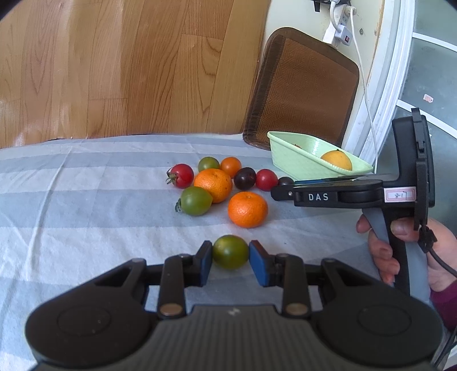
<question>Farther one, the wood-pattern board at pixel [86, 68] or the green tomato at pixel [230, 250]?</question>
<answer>the wood-pattern board</answer>
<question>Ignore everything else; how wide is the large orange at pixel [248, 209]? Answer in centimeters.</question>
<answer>approximately 3.9 centimetres</answer>
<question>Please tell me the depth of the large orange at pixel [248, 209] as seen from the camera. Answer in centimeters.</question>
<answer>approximately 19.6 centimetres</answer>
